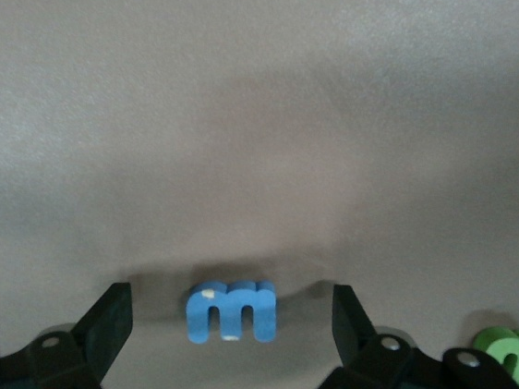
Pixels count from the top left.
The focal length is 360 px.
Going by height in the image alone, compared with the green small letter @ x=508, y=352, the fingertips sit higher.
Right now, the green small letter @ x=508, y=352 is 12.0 cm from the gripper tips.
